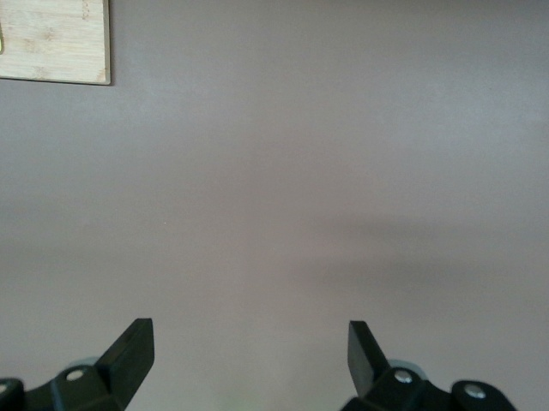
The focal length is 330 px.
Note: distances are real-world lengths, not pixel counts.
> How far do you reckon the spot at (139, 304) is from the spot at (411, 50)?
63.2 centimetres
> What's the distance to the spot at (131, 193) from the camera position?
55.7 centimetres
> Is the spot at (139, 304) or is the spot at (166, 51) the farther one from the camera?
The spot at (139, 304)
